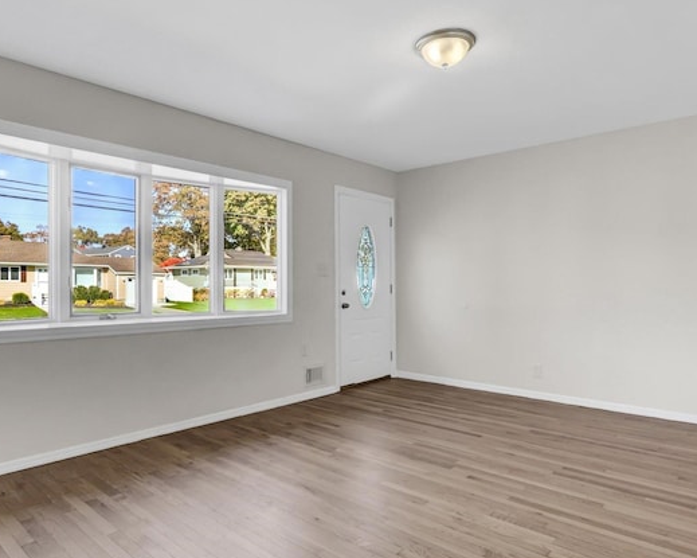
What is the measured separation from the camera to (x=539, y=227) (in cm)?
513

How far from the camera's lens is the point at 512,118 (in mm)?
4280

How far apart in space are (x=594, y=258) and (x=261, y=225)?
3.34m

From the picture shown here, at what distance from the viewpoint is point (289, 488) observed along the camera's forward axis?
2.80m

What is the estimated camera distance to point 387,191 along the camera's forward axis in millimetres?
6159

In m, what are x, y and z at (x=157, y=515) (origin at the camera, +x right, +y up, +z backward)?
(-1.03, -1.27, -2.43)

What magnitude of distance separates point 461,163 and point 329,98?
247 cm

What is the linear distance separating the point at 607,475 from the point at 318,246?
3301 mm

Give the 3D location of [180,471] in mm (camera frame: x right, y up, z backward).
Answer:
(-1117, -1275, -3021)

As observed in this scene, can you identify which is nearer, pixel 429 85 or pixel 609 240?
pixel 429 85

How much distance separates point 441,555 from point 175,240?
322cm

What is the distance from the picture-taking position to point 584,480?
2991 mm

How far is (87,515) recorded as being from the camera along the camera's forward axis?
2.41m

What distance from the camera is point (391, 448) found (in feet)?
11.6

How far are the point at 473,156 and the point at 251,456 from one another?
4.12 meters

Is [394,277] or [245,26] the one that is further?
[394,277]

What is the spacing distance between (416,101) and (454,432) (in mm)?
2738

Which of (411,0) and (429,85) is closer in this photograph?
(411,0)

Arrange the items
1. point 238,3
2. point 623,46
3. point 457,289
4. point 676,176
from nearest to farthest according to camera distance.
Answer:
1. point 238,3
2. point 623,46
3. point 676,176
4. point 457,289

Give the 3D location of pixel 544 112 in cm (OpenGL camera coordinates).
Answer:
(167, 143, -414)

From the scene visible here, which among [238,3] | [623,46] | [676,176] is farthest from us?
[676,176]

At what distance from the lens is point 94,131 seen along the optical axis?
11.0ft

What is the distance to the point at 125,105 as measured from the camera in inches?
140
